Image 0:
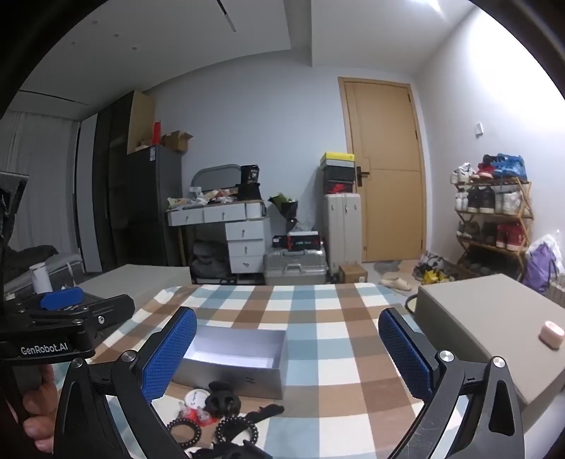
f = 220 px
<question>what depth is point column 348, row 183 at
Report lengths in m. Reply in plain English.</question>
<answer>It's roughly 1.79 metres from the lens.</answer>
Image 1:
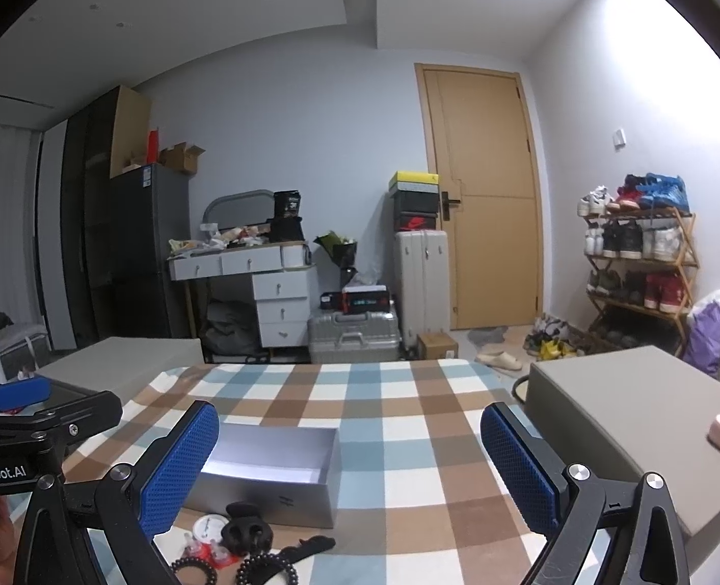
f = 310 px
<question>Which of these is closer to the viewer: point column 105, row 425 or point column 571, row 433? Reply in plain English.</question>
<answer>The nearer one is point column 105, row 425.</answer>
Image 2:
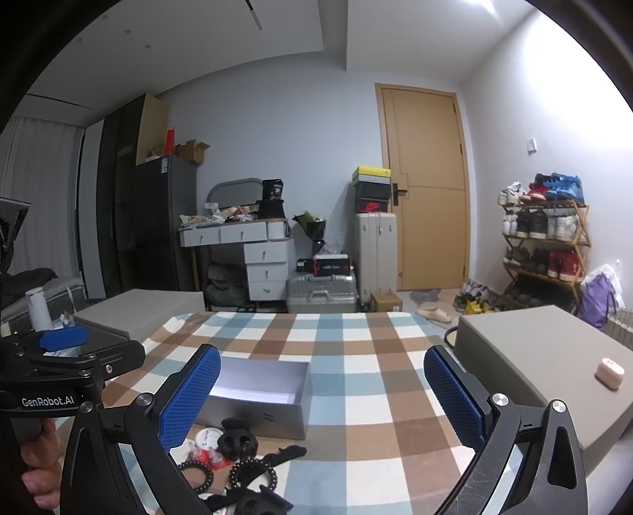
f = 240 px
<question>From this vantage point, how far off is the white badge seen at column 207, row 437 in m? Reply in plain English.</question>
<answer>Maybe 0.24 metres.</answer>
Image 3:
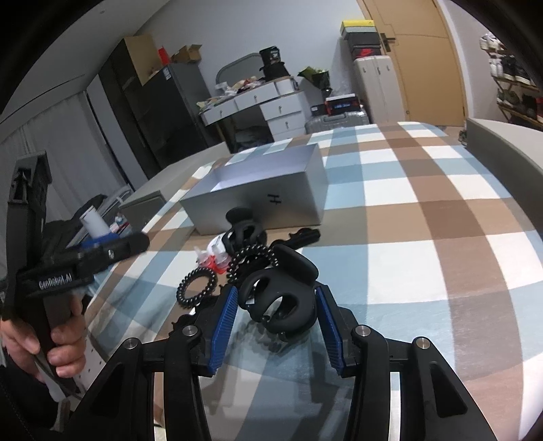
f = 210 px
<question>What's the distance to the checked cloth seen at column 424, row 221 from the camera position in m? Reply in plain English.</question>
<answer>Maybe 0.17 metres.</answer>
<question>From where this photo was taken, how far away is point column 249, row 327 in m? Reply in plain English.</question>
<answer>Maybe 0.16 metres.</answer>
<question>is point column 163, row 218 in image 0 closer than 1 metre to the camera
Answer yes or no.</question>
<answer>No.</answer>
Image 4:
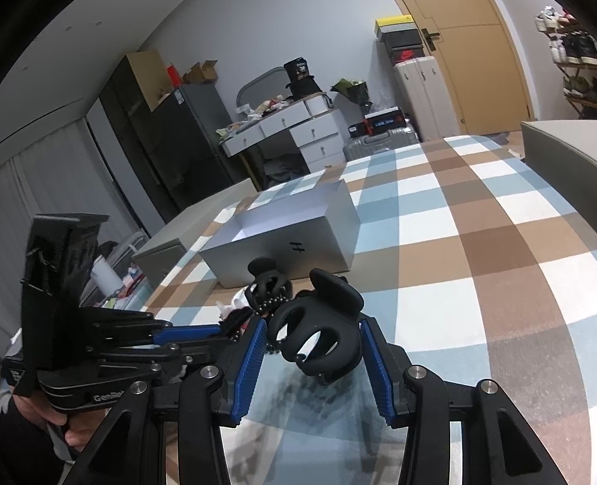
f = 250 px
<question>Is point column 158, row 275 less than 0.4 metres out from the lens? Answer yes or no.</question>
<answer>No.</answer>
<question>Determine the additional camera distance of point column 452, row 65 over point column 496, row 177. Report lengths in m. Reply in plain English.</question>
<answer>Just about 1.12 metres.</answer>
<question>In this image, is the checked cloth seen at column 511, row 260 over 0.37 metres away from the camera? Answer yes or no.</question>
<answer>No.</answer>
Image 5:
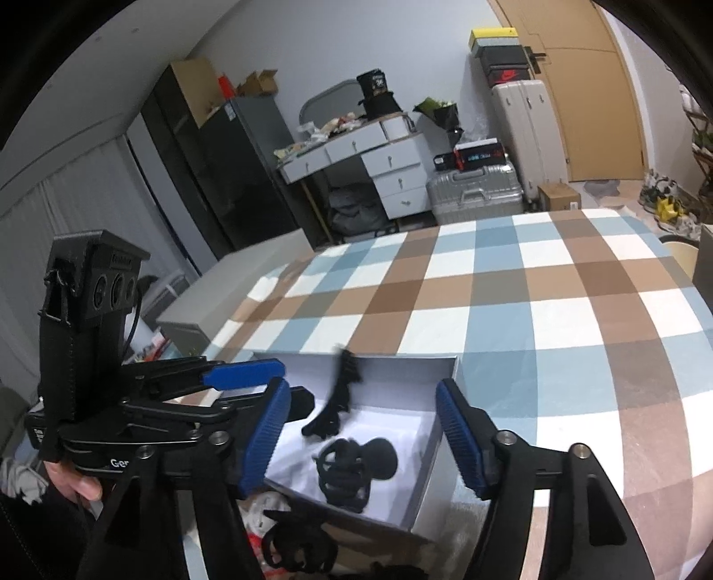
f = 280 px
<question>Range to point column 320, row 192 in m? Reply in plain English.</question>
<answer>2.00 metres or so.</answer>
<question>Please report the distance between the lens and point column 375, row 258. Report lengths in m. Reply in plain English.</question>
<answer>Around 0.45 metres.</answer>
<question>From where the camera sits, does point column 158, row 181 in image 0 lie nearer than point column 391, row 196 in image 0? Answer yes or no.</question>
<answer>Yes.</answer>
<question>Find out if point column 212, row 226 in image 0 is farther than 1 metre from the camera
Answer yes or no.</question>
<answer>Yes.</answer>
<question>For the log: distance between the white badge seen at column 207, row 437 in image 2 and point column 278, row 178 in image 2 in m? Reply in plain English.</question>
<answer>2.24 metres</answer>
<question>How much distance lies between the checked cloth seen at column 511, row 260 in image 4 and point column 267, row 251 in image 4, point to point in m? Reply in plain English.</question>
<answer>Just about 0.24 metres.</answer>
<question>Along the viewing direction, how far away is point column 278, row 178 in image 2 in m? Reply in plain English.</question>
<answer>About 2.15 metres.</answer>
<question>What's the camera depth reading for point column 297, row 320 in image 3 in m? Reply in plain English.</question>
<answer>It's roughly 0.10 metres from the lens.</answer>
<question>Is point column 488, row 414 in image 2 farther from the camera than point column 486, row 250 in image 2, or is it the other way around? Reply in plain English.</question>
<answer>My answer is point column 486, row 250 in image 2.</answer>
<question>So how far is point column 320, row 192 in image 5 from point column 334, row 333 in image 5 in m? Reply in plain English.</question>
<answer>About 1.94 metres.</answer>
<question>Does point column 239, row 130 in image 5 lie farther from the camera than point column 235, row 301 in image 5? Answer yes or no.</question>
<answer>Yes.</answer>
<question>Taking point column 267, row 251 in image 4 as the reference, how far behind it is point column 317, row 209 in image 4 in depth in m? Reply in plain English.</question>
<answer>About 0.06 metres further away.</answer>
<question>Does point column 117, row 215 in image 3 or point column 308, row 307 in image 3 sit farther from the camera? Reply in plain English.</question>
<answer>That would be point column 117, row 215 in image 3.</answer>
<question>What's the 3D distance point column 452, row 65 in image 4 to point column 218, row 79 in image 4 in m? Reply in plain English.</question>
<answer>Around 2.16 metres, point to point.</answer>
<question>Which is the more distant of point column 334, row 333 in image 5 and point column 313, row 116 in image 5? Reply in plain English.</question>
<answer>That's point column 313, row 116 in image 5.</answer>
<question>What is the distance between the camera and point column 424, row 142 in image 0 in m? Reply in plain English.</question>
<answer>It's roughly 1.95 metres from the lens.</answer>
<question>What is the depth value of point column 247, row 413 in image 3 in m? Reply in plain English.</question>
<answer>Roughly 0.10 metres.</answer>
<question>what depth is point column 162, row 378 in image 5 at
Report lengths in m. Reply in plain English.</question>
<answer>Approximately 0.14 metres.</answer>
